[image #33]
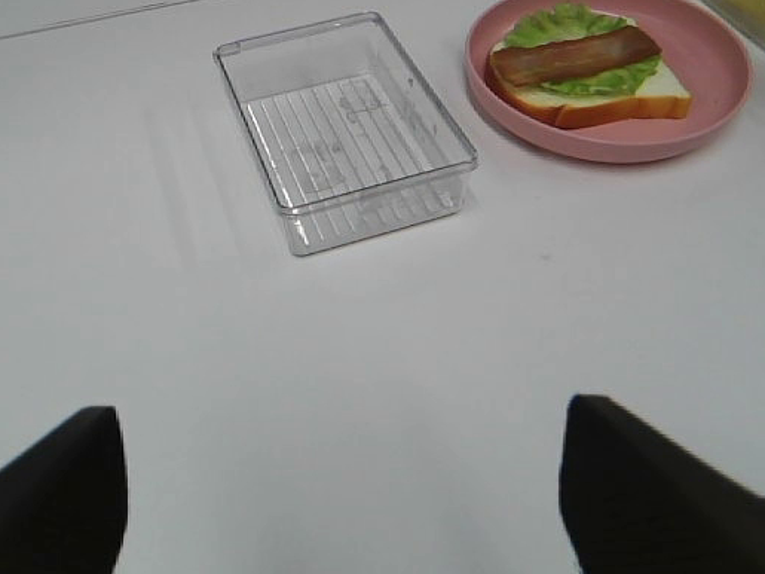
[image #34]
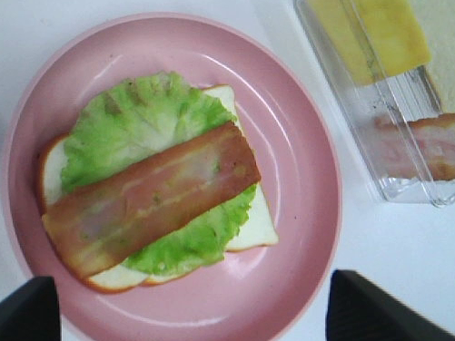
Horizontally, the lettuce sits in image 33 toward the right.
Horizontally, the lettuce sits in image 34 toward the left.
